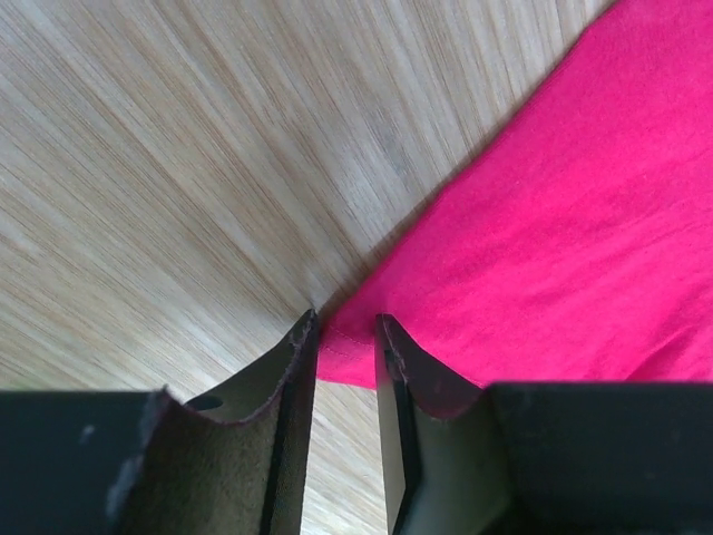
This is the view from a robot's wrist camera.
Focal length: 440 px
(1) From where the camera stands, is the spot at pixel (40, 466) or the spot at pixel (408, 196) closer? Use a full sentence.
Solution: Of the spot at pixel (408, 196) and the spot at pixel (40, 466), the one nearer the lens is the spot at pixel (40, 466).
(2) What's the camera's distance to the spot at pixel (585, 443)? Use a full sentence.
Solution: The scene depth at the spot at pixel (585, 443) is 32 mm.
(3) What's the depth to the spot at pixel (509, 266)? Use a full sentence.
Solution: The camera sees the spot at pixel (509, 266) at a depth of 158 mm.
